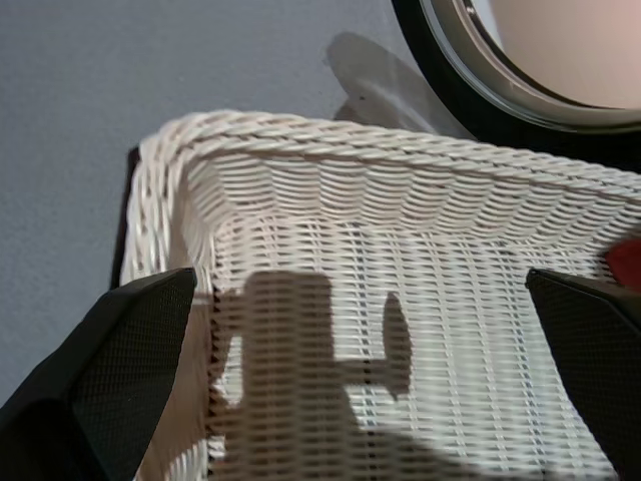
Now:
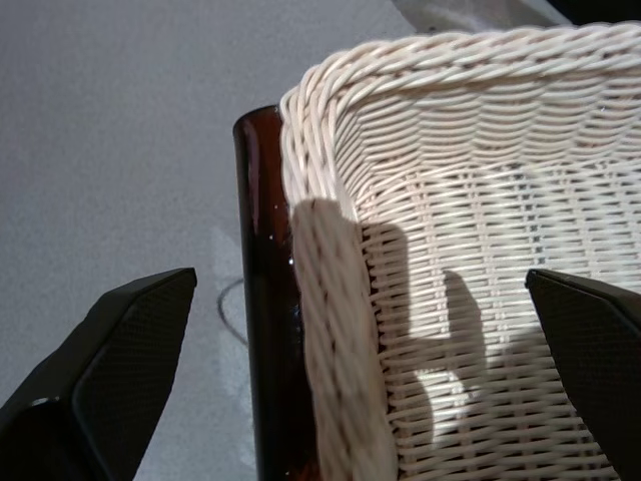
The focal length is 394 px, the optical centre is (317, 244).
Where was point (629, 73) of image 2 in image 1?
[428, 168]
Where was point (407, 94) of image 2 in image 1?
[255, 154]
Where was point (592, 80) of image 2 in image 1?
[401, 168]
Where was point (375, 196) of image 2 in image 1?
[233, 231]
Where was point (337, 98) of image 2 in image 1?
[190, 148]
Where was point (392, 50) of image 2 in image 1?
[242, 119]
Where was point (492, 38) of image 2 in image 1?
[322, 125]
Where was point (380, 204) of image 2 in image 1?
[236, 239]
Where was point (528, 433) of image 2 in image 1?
[324, 448]
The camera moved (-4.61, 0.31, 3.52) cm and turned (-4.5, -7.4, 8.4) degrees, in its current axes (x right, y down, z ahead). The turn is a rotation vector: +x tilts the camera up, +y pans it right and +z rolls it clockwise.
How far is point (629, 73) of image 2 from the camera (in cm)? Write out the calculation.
In image 1: (428, 168)
Lens distortion: too large to triangulate
Depth ≈ 15.0 cm
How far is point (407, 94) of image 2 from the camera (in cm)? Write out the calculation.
In image 1: (255, 154)
Lens distortion: small
Without the rotation = (255, 154) rotated by (4.5, 7.4, -8.4) degrees = (291, 129)
Disparity in x = 291 - 407 = -116 px
Pixels from centre = 291 - 317 = -26 px
Depth = (focal length × move right - pixels from centre × move ahead) / disparity = (394 × (-4.61) - (-26) × 3.52) / (-116) = (-1816.34 - (-91.52)) / (-116) = -1724.82 / (-116) = 14.9 cm
